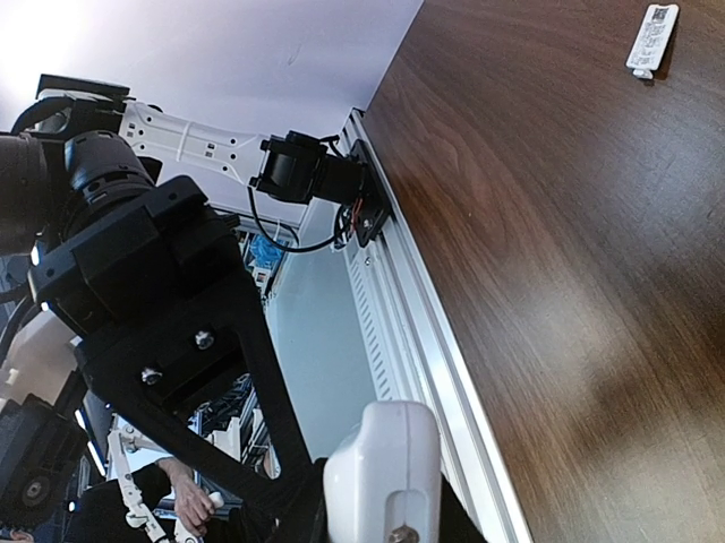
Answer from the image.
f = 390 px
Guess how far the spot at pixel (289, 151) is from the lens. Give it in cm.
The depth is 43.8 cm.

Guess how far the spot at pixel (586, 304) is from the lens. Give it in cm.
The depth is 19.9 cm.

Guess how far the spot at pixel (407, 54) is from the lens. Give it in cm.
The depth is 50.4 cm.

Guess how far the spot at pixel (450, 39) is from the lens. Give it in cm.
The depth is 39.6 cm.

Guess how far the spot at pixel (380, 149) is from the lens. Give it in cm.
The depth is 51.9 cm.

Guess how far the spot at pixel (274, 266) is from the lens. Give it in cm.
The depth is 96.5 cm.

